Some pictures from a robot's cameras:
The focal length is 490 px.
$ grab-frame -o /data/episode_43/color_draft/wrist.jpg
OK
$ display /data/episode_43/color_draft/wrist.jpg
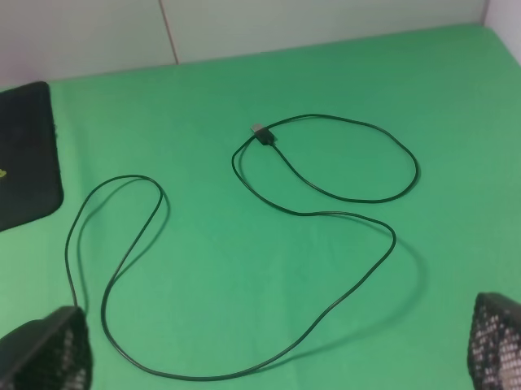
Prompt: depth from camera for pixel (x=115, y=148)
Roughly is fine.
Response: Approx. 544 millimetres

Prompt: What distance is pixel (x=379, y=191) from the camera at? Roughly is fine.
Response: Approx. 457 millimetres

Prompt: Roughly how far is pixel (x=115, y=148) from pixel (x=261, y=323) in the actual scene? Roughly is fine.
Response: Approx. 274 millimetres

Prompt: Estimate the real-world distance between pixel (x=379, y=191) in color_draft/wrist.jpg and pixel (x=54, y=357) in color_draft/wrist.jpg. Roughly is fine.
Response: Approx. 393 millimetres

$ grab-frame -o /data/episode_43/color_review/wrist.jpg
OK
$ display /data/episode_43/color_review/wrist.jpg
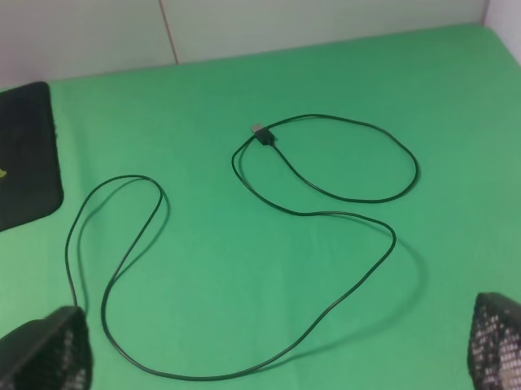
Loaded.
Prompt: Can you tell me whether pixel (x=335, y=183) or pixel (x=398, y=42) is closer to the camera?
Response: Pixel (x=335, y=183)

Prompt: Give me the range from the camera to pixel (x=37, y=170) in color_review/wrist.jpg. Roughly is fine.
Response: Approx. 531 millimetres

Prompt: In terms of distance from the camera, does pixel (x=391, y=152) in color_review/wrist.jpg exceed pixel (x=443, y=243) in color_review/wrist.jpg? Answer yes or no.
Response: Yes

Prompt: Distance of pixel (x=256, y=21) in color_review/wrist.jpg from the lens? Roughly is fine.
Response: Approx. 596 millimetres

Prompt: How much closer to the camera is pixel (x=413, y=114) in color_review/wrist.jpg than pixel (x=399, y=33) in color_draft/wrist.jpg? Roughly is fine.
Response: 105 millimetres

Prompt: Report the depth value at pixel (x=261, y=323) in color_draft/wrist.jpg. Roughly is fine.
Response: Approx. 382 millimetres

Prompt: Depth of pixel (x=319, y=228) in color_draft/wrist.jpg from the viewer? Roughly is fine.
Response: Approx. 437 millimetres

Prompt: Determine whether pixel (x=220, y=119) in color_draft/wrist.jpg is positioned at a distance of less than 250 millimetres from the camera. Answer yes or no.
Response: No

